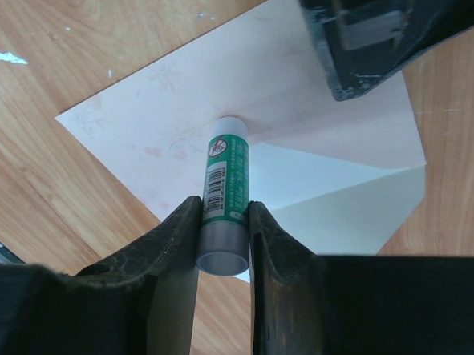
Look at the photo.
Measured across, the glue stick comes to 1.8 cm.
